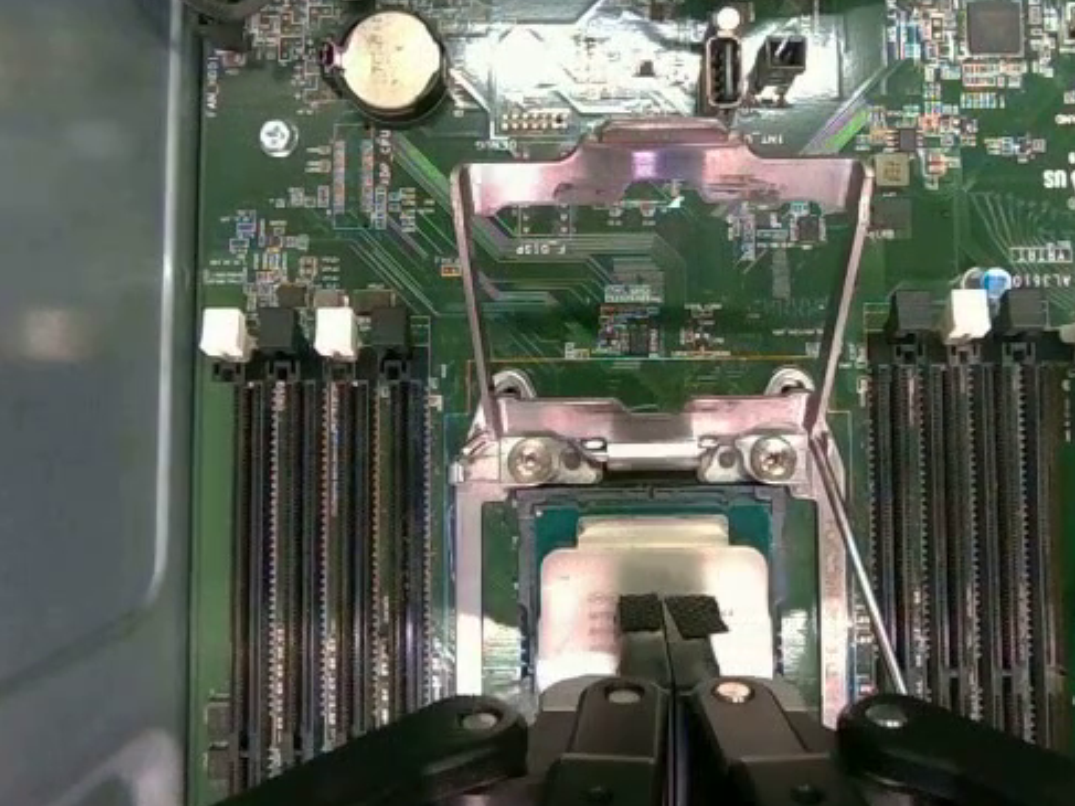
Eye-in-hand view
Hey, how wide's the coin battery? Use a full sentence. The coin battery is approximately 2.2 centimeters in width.
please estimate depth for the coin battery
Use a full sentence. From where the picture was taken, the coin battery is about 17.2 centimeters away.
